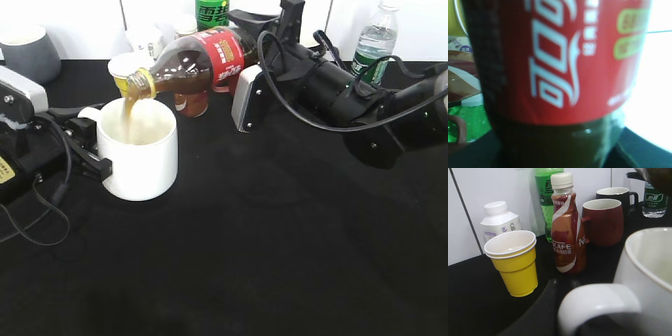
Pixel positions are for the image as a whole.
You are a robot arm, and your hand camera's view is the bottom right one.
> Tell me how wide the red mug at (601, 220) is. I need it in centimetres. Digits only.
7.8
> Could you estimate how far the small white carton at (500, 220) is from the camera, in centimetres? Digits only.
29.2
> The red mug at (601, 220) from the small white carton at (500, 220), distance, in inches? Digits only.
7.3
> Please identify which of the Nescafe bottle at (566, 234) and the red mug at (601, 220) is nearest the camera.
Nescafe bottle
